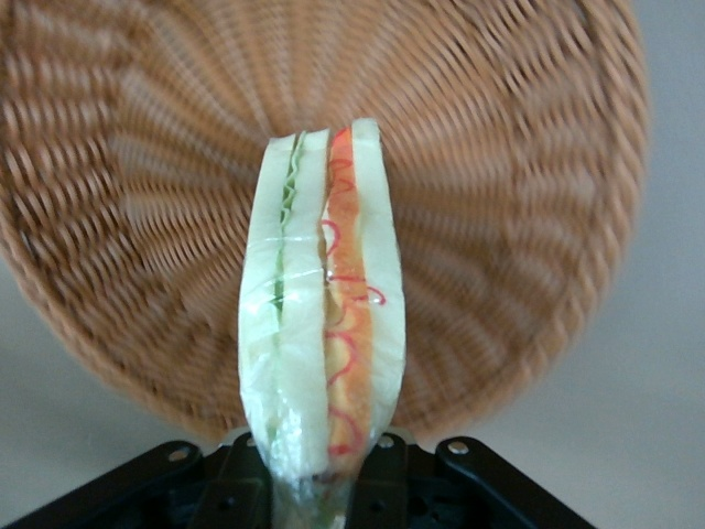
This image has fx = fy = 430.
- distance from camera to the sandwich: 115 millimeters
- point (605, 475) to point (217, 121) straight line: 335 millimeters
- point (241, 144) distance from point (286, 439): 165 millimeters
